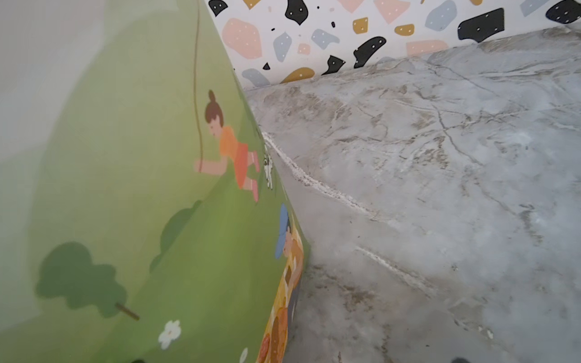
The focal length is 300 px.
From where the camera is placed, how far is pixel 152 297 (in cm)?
9.2

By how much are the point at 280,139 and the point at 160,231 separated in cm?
29.3

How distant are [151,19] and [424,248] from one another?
0.735ft

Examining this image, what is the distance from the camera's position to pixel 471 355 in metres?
0.180

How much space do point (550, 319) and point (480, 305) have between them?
38 millimetres

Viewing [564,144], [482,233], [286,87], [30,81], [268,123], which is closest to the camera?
[30,81]

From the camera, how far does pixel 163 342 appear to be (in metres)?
0.097

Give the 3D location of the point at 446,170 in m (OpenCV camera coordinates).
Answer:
(0.144, -0.008, 0.275)

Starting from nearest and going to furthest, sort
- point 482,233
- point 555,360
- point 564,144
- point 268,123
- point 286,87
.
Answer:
point 555,360, point 482,233, point 564,144, point 268,123, point 286,87

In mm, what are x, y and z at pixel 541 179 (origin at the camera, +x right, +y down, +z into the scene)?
(207, -1, 243)

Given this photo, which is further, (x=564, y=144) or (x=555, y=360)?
(x=564, y=144)

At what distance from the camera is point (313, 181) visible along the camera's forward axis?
31.4 centimetres

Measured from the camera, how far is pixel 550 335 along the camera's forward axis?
0.575ft

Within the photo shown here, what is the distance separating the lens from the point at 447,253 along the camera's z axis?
226 millimetres

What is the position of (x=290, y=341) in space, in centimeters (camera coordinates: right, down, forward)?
(0.0, 11.0, 21.7)

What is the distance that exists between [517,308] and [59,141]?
24.8cm

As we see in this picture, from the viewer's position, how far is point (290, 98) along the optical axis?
1.412 feet

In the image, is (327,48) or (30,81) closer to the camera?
(30,81)

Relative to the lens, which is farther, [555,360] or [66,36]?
[555,360]

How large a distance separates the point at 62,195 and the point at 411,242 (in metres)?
0.230

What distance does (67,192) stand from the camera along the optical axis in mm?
71

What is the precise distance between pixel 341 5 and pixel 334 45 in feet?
0.162

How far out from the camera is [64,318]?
0.071m
